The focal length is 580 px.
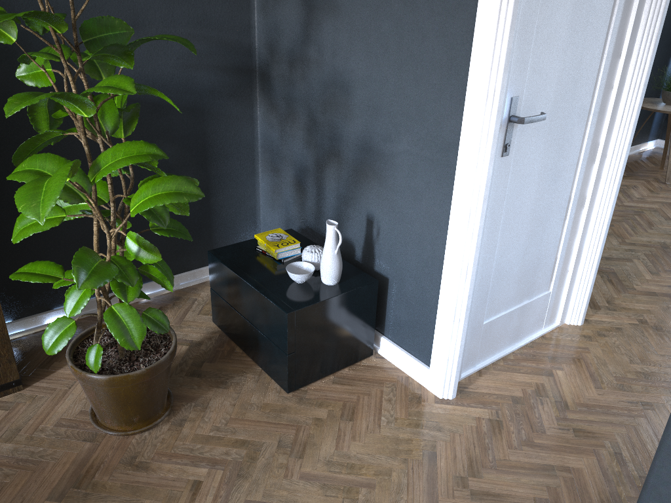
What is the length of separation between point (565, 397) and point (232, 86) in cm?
208

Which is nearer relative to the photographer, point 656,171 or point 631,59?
point 631,59

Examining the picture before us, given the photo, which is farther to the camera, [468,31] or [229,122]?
[229,122]

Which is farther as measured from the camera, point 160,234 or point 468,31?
point 160,234

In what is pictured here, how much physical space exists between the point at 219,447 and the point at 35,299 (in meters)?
1.21

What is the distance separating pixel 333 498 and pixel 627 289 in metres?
2.20

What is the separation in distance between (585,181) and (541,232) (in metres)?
0.31

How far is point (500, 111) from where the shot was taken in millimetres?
1842

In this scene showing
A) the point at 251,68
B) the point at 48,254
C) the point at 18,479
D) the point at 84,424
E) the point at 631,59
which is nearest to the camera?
the point at 18,479

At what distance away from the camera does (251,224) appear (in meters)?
3.23

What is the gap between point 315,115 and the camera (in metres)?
2.60

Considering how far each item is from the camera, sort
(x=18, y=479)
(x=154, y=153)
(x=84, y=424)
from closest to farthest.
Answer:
(x=154, y=153) → (x=18, y=479) → (x=84, y=424)

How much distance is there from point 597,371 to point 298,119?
1762 millimetres

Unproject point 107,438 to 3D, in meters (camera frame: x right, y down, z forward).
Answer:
(-0.82, 0.64, 2.10)

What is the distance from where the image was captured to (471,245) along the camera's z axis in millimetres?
2049

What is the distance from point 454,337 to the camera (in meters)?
2.22

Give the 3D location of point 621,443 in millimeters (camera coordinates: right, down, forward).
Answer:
(1065, 682, 2164)

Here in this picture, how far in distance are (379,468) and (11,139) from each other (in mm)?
1920

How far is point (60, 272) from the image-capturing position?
5.88 ft

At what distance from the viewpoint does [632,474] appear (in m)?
2.03

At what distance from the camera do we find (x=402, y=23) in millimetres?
2057

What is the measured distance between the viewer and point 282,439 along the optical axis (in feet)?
6.96

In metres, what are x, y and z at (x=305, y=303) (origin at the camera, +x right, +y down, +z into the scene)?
(-0.11, 0.16, 2.24)
